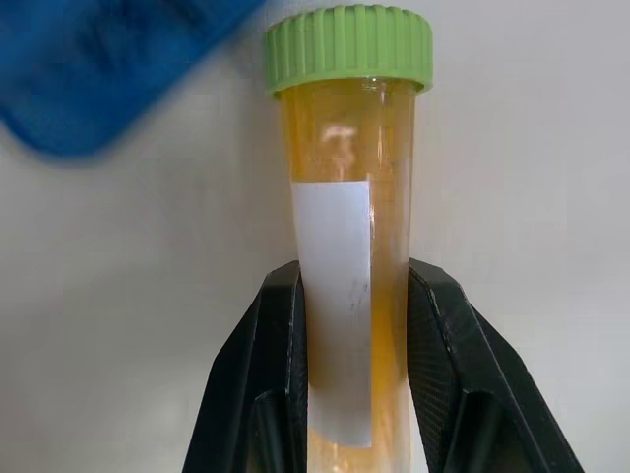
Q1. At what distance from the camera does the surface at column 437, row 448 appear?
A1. 6.8 centimeters

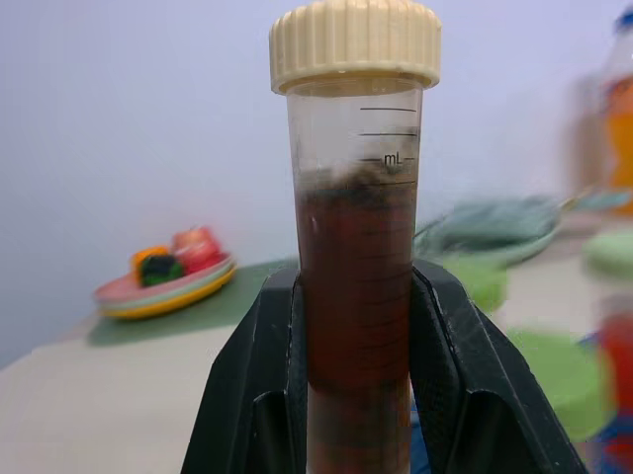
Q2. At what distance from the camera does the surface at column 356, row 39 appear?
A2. 6.4 centimeters

